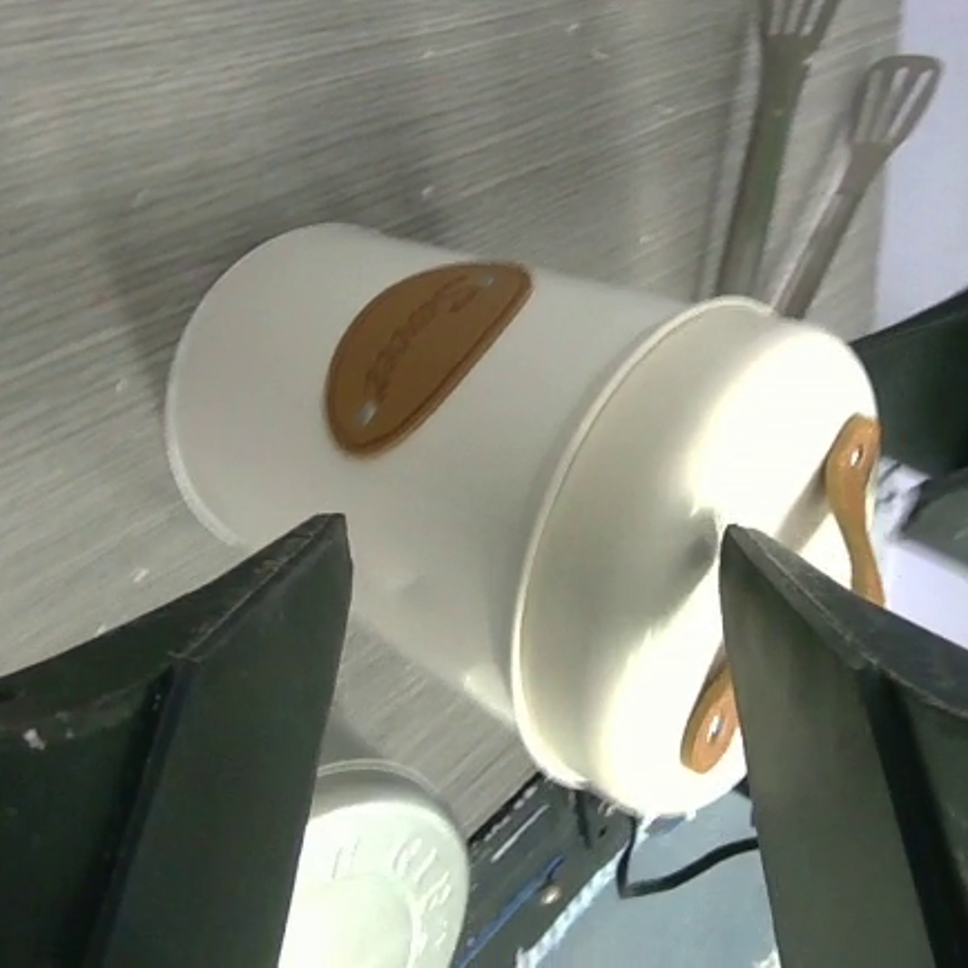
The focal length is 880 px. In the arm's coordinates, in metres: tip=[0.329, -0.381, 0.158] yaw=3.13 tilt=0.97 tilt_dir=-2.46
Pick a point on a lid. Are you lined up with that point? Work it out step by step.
Lid: at (710, 433)
Where the gripper would land if lowered straight down: (449, 503)
Gap right in the image ≈ 0.026 m
Gap up in the image ≈ 0.016 m
Image right, in the arm's axes = (cos(yaw), sin(yaw)) = (cos(3.13), sin(3.13)) = (-1.000, 0.012)
Image up, in the arm's axes = (-sin(yaw), cos(yaw)) = (-0.012, -1.000)
Move = gap right × image right + gap up × image up = 0.026 × (-1.000, 0.012) + 0.016 × (-0.012, -1.000) = (-0.026, -0.016) m
New position = tip + move = (0.329, -0.381) + (-0.026, -0.016) = (0.303, -0.397) m
Length of the move = √((-0.026)² + (-0.016)²) = 0.031 m
Lined up (within 0.02 m)? 0.031 ≥ 0.02, so no
